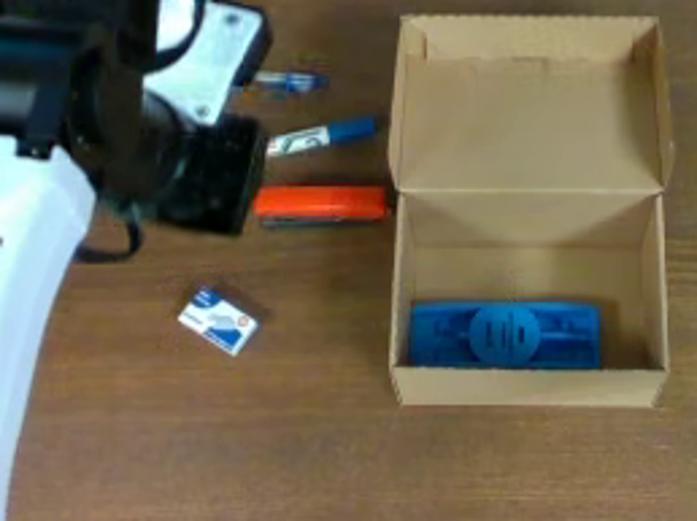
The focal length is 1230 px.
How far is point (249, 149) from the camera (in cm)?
65.7
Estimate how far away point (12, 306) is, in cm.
45.8
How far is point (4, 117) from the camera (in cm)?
47.5
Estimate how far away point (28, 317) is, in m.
0.471
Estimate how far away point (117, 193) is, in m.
0.608
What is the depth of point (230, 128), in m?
0.661
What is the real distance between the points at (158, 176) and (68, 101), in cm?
13.5
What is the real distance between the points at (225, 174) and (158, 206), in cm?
3.9
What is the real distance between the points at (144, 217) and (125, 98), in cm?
14.6
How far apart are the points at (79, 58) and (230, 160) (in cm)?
17.4
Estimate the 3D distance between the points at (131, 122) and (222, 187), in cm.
12.3
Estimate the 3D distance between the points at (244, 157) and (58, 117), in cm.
18.5
